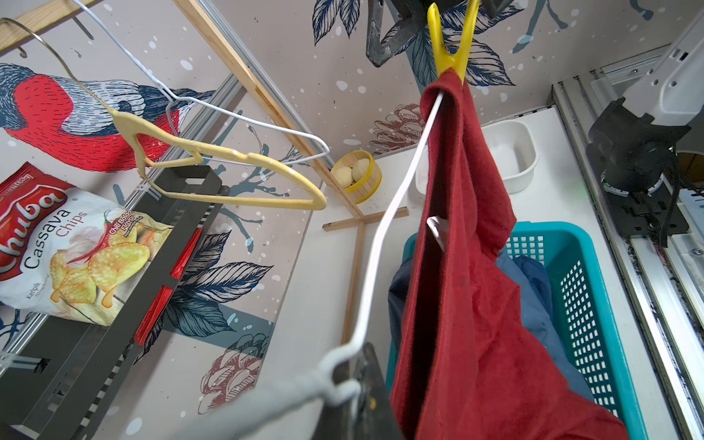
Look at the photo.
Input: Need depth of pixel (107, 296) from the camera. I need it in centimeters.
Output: 34.2 cm
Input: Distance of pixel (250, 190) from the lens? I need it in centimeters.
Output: 74.7 cm
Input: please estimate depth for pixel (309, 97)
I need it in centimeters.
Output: 79.5 cm
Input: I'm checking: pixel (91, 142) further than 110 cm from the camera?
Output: No
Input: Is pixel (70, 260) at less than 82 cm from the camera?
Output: Yes
